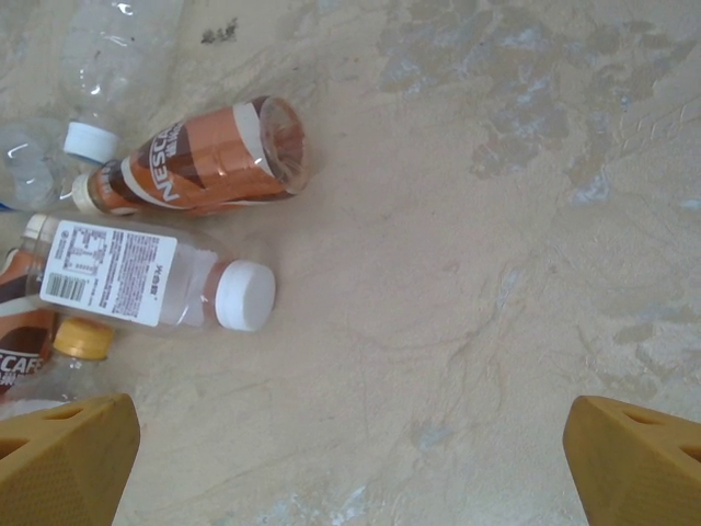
Prompt: How wide should I open the fingers to get around the white-capped bottle at (x=123, y=273)? I need it in centimeters. Roughly is fine. Tell me briefly.
Response: roughly 6 centimetres

Prompt: How wide should I open the fingers to get around the orange-brown bottle at (x=230, y=158)? I need it in centimeters. Roughly is fine. Tell me briefly.
Response: roughly 5 centimetres

Prompt: How far into the scene is the white-capped bottle at (x=123, y=273), counting from the camera? I need it in centimeters. Roughly is fine. Answer in a sentence.
Response: The camera is 26 centimetres from the white-capped bottle at (x=123, y=273).

